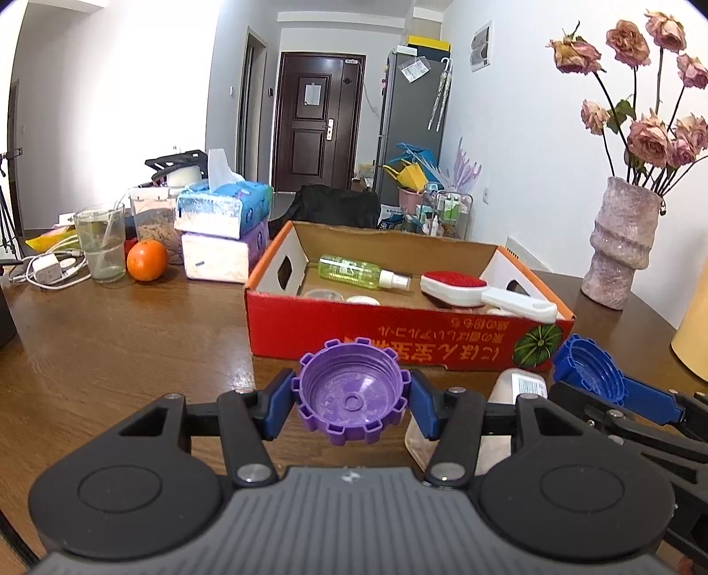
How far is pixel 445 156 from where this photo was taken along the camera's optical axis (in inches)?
103.09

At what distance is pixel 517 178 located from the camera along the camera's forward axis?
1407 mm

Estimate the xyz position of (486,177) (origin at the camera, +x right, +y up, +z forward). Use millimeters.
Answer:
(800, 705, 1775)

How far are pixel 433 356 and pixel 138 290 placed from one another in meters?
0.390

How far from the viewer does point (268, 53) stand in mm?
3293

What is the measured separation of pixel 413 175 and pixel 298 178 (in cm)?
253.0

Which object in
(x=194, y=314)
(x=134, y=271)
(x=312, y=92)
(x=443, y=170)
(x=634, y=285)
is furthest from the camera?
(x=312, y=92)

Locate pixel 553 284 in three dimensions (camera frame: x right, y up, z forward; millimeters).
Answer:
(399, 22, 574)

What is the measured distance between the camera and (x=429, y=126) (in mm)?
2676

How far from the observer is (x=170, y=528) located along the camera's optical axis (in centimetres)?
3.9

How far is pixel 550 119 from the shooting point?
1.070 m

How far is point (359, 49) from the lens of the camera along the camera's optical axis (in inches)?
142.76

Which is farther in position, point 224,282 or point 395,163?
point 395,163

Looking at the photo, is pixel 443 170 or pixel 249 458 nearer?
pixel 249 458

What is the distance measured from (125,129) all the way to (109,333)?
2.946m

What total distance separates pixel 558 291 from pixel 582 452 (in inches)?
23.44

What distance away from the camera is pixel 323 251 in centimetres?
49.4

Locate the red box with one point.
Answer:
(398, 341)
